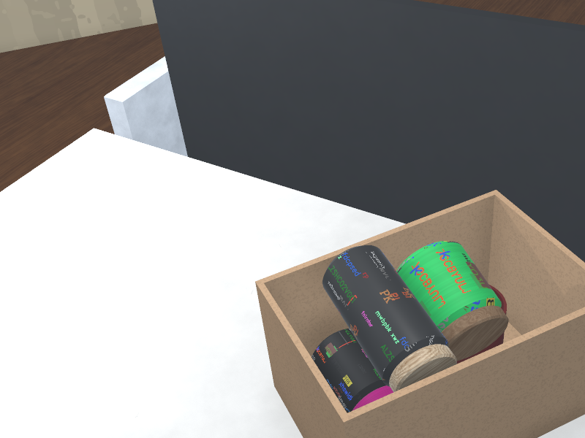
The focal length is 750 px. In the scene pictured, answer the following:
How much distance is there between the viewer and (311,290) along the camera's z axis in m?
0.813

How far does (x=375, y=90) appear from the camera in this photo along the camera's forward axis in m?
1.282

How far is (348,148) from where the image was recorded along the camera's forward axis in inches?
54.95

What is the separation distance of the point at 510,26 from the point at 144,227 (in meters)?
0.618

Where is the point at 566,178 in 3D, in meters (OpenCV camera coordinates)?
(0.427, -0.063, 1.171)

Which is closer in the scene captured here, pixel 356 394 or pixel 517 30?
pixel 356 394

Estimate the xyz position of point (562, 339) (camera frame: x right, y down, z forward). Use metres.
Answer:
(0.254, 0.113, 0.707)

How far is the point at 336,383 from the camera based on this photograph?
2.589 ft

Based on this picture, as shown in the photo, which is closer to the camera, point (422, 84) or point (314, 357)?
point (314, 357)

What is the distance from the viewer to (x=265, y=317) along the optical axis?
0.793 meters

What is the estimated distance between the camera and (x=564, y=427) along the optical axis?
802 mm

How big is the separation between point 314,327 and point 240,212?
13.88 inches

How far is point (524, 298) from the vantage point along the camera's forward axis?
2.852 ft

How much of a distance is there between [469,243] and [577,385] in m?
0.199

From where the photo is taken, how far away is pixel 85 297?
3.418ft

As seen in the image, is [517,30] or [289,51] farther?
[289,51]

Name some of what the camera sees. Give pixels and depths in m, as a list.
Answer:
- jar (455, 296): 0.723 m

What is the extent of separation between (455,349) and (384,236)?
147 millimetres
